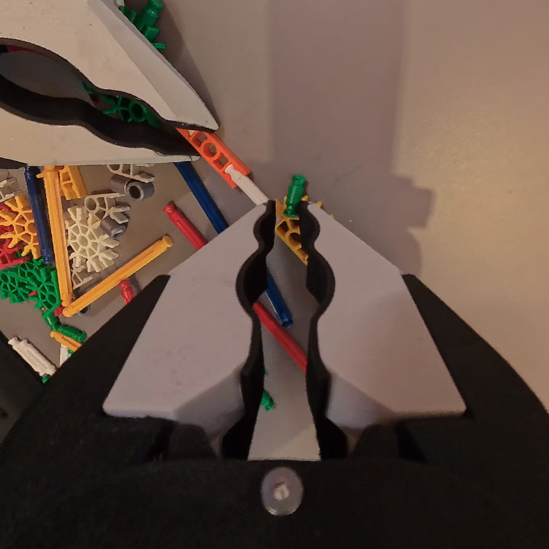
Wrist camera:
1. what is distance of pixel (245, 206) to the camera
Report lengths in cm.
16.9cm
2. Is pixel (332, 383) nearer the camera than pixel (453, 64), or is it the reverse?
Pixel (332, 383)
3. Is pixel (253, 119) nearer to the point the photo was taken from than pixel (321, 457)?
Yes
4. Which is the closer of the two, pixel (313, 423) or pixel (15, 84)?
Pixel (15, 84)
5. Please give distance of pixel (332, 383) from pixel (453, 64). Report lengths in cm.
11.7cm
